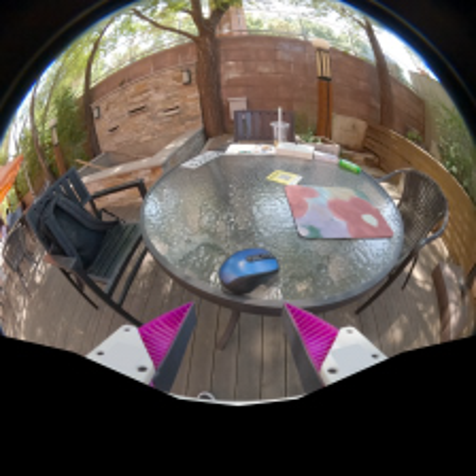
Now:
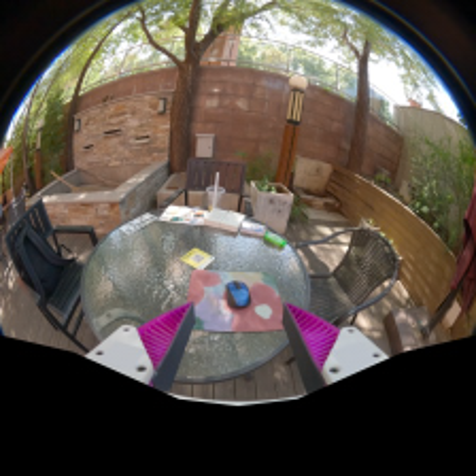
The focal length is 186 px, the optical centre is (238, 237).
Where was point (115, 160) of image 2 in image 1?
[146, 135]
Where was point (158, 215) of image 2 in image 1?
[222, 151]
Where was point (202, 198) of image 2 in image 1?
hidden
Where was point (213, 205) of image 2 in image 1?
[279, 139]
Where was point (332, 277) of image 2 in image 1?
hidden
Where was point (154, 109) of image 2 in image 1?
[178, 81]
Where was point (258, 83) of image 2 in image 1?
[278, 48]
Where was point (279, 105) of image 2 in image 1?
[304, 66]
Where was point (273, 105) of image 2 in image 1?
[298, 66]
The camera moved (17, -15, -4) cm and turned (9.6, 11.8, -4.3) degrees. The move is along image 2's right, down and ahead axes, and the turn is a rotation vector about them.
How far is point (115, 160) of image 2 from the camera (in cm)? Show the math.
In image 1: (146, 135)
Lens distortion: too large to triangulate
Depth by eye ~ 289.8 cm
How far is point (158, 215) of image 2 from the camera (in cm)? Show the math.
In image 1: (222, 151)
Lens distortion: too large to triangulate
Depth by eye ~ 80.7 cm
